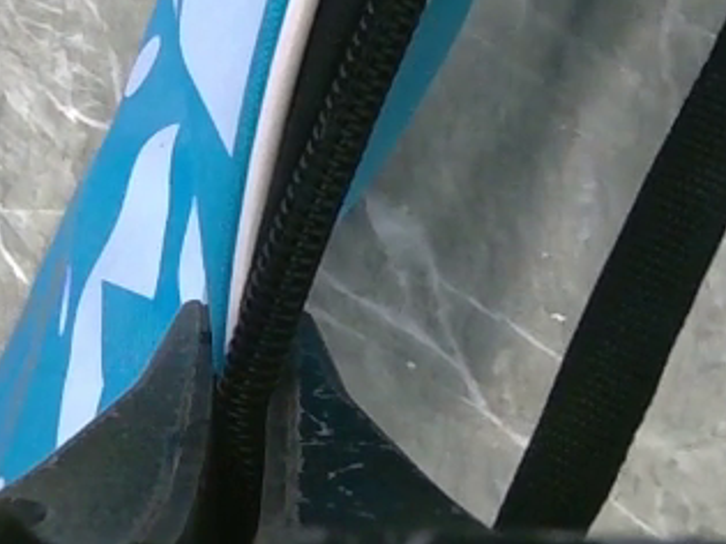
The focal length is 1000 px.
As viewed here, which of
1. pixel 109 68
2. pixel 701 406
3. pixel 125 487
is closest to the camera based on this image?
pixel 125 487

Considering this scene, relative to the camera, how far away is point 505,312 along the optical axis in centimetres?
31.4

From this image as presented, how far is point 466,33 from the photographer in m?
0.29

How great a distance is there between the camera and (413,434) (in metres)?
0.33

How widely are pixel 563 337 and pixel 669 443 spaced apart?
4.5cm

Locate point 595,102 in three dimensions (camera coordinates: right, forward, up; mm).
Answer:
(67, 289, 49)

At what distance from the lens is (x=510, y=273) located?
310 mm

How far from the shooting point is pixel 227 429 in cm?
9.9

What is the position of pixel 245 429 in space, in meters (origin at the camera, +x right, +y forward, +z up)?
(-0.012, 0.099, -0.016)

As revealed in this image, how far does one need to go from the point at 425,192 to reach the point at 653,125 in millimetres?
70

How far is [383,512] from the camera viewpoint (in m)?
0.08

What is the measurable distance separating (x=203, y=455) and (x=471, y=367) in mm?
236

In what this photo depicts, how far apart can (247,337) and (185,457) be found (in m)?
0.02

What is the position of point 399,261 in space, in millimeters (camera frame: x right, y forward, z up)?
(11, 318, 4)

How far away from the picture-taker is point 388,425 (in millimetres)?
335

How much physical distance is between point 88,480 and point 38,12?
283 mm

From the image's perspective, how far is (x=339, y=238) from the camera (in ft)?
1.06

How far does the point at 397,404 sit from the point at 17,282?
147mm

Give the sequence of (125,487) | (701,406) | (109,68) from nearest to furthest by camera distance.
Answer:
(125,487)
(701,406)
(109,68)

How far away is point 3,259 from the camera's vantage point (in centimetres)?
36.0

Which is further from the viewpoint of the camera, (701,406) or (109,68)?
(109,68)
